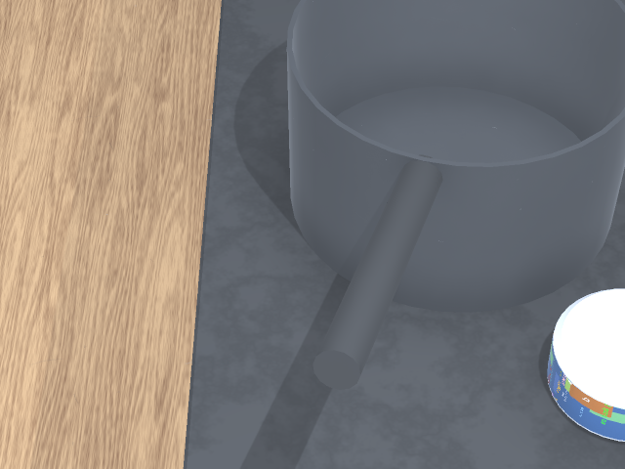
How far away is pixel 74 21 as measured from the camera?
88.72 inches

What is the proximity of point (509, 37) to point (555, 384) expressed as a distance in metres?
0.251

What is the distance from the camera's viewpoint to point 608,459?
900 millimetres

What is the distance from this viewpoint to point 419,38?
107.4cm

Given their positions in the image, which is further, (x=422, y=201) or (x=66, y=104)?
(x=66, y=104)

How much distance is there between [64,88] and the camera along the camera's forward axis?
216.0cm

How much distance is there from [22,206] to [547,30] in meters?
1.080

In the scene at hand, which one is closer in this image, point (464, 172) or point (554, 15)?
point (464, 172)

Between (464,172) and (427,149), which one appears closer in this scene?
(464,172)

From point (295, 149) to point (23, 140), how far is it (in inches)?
45.95

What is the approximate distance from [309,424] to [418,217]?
0.443 ft

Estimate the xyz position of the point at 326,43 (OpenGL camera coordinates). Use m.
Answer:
(0.008, 0.114, -1.031)

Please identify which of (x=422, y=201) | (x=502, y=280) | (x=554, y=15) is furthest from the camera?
(x=554, y=15)

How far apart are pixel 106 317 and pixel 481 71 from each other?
0.889 m

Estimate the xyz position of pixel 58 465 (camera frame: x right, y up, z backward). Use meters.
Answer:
(-0.258, -0.234, -1.749)

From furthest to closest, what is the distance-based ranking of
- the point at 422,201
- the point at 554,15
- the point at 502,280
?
the point at 554,15 → the point at 502,280 → the point at 422,201

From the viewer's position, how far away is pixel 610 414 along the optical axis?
892 mm

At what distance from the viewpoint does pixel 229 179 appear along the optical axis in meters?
1.045

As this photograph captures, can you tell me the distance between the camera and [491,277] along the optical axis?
952 mm

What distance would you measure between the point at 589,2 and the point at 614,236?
0.138m

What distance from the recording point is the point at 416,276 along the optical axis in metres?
0.954

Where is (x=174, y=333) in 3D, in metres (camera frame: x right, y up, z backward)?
(-0.150, -0.108, -1.877)

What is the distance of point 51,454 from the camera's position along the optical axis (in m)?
1.759
